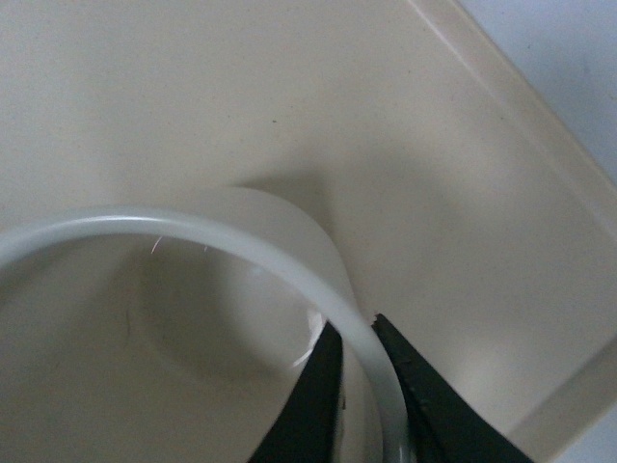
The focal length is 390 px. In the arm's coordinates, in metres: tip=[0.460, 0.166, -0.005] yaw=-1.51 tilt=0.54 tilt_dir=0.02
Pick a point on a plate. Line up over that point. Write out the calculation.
Plate: at (463, 193)
Spot straight below the gripper: (322, 290)
Gap right in the image ≈ 0.059 m
Gap up in the image ≈ 0.043 m
Image right, in the arm's axes = (cos(yaw), sin(yaw)) = (cos(-1.51), sin(-1.51)) = (0.061, -0.998)
Image up, in the arm's axes = (-sin(yaw), cos(yaw)) = (0.998, 0.061)
Move = gap right × image right + gap up × image up = 0.059 × (0.061, -0.998) + 0.043 × (0.998, 0.061) = (0.047, -0.056) m
Goal = tip + move = (0.460, 0.166) + (0.047, -0.056) = (0.507, 0.110) m
Distance to move = √(0.047² + (-0.056)²) = 0.073 m
Lined up before the move (within 0.02 m)? 0.073 ≥ 0.02, so no
